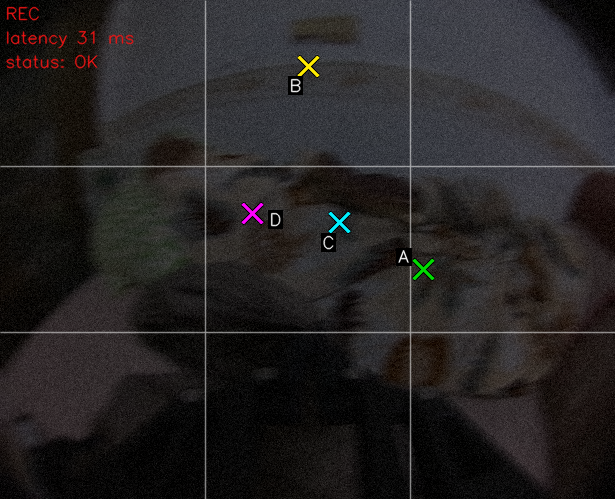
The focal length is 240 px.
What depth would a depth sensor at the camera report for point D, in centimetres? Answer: Approximately 43.5 cm.
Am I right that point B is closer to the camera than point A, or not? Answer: No.
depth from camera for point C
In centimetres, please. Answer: Approximately 41.6 cm.
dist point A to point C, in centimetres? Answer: Approximately 17.0 cm.
